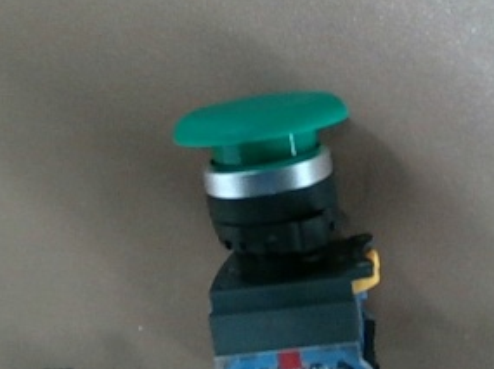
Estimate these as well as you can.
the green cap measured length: 4 centimetres
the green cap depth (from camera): 14 centimetres
